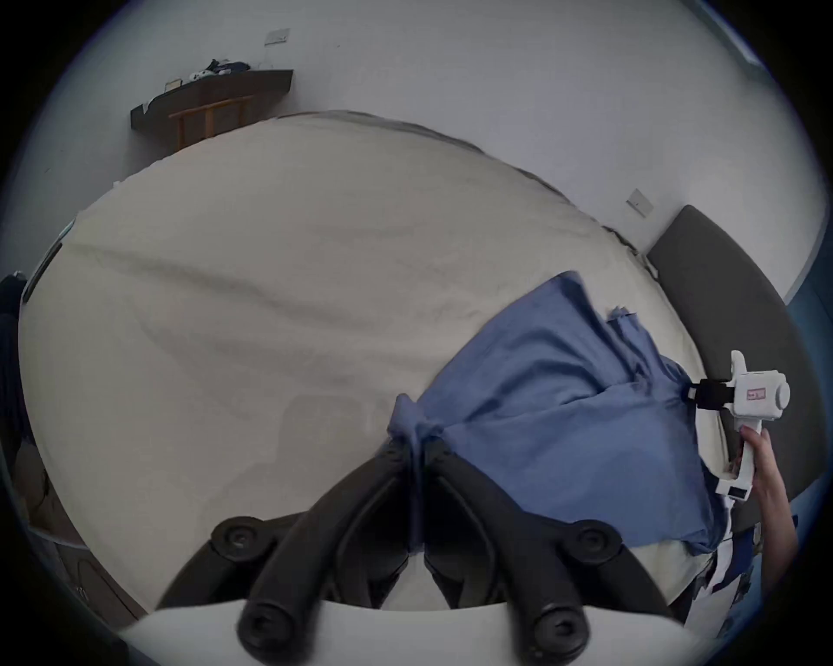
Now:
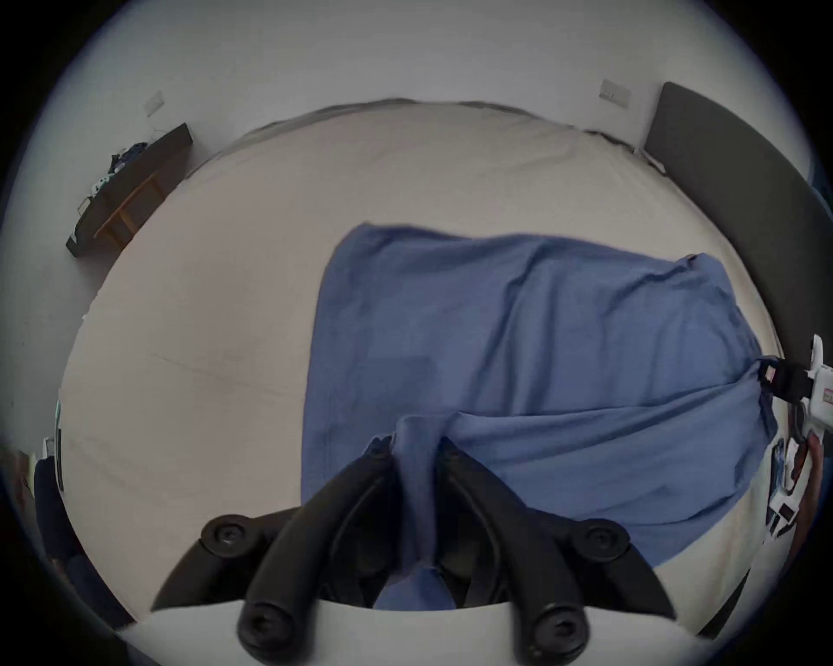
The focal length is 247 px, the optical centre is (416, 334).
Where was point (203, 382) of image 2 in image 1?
[341, 242]
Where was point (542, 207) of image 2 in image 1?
[553, 256]
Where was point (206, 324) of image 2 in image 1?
[343, 217]
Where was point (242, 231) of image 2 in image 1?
[366, 182]
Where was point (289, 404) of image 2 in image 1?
[415, 273]
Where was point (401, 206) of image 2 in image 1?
[476, 220]
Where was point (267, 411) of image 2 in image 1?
[399, 271]
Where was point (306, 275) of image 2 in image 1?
[423, 226]
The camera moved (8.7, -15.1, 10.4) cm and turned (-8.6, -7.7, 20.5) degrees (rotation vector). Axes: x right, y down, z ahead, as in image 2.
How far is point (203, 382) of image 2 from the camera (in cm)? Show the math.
Same point in image 1: (341, 242)
Lens distortion: too large to triangulate
Estimated depth: about 15.0 cm
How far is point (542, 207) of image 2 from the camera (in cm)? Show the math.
Same point in image 1: (553, 256)
Lens distortion: too large to triangulate
Estimated depth: about 25.8 cm
